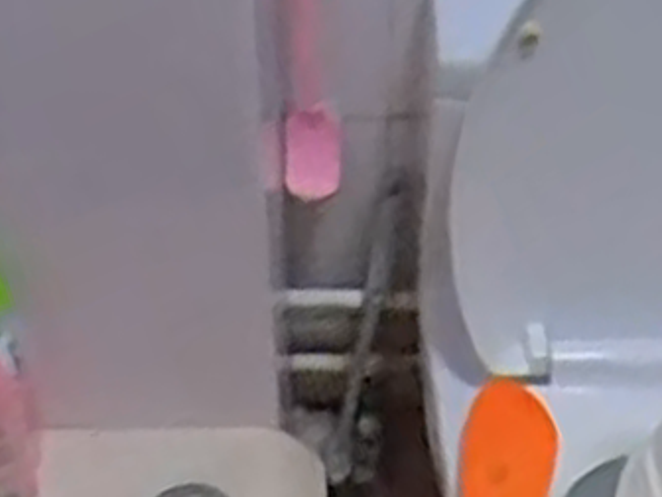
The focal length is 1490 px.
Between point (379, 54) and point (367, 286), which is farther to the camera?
point (367, 286)

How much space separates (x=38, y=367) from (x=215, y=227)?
23.2 centimetres

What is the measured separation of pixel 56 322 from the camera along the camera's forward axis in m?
1.25

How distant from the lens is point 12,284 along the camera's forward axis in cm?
117.9

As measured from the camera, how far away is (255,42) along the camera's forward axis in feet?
4.28

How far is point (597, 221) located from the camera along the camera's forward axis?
50.84 inches

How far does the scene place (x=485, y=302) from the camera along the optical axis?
127.4 centimetres

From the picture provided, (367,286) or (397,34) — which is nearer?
(397,34)

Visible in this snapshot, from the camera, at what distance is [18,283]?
1.19 m

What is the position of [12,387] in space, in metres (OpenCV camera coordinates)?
(-0.260, 0.113, 1.210)

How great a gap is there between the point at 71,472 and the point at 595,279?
0.48 metres

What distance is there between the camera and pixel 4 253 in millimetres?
1152

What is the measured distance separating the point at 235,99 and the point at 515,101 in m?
0.27

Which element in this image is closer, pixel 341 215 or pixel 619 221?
pixel 619 221

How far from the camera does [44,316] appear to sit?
1.24m

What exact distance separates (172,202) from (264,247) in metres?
0.17

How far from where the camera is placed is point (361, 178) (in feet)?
4.78

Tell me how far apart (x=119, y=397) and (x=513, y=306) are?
0.38 meters

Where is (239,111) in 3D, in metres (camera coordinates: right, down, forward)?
(-0.083, -0.124, 1.341)

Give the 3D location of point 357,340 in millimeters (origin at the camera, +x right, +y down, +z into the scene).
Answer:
(29, 100, 1626)

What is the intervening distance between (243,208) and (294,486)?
28.1 cm
